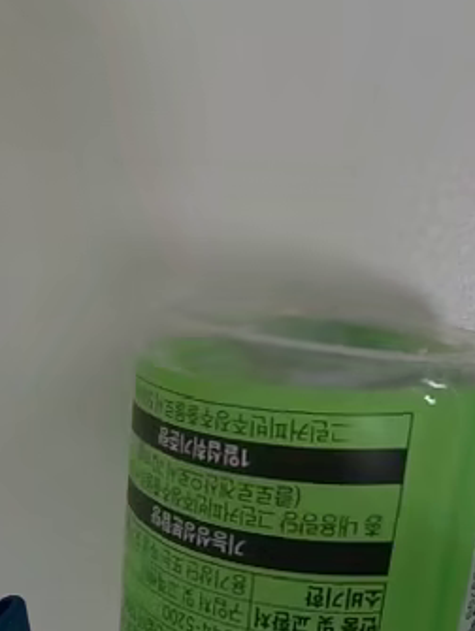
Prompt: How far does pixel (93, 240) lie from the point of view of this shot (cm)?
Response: 16 cm

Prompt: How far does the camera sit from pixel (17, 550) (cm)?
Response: 16 cm

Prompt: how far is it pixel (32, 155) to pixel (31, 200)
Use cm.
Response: 1 cm

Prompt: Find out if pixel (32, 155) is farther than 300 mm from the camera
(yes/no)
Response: no

